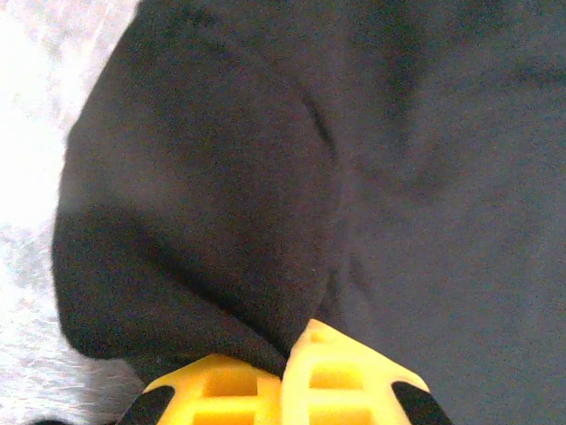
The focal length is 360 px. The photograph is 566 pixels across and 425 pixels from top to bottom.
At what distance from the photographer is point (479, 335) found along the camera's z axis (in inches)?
8.59

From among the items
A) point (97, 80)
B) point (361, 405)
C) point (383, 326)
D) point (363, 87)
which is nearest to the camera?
point (361, 405)

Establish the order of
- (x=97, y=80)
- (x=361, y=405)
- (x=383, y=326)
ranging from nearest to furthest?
1. (x=361, y=405)
2. (x=97, y=80)
3. (x=383, y=326)

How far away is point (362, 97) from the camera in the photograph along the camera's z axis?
0.568 feet

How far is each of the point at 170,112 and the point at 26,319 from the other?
108 millimetres

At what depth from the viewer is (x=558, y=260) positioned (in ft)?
0.733

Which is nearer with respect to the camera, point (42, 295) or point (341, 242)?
point (42, 295)

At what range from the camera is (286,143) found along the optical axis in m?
0.153

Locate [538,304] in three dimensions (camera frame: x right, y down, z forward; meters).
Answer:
(0.162, 0.058, 0.225)

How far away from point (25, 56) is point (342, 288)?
6.55 inches

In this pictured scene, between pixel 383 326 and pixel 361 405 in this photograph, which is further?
pixel 383 326

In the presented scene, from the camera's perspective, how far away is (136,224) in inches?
5.34

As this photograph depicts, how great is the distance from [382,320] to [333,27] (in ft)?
0.497

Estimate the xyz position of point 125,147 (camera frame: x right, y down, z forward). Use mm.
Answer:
(-62, -25, 138)

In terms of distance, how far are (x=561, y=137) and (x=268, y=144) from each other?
0.594 feet

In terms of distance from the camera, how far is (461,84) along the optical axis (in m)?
0.185

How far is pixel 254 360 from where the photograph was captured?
0.078 metres

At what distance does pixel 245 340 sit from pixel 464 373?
0.640 ft

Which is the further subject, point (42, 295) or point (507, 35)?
point (507, 35)

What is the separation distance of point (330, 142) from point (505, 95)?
0.111 metres

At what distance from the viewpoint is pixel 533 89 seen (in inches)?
7.88

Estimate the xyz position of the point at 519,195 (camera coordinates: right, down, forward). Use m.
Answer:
(0.142, -0.010, 0.214)

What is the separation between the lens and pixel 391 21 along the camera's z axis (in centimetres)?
16.6
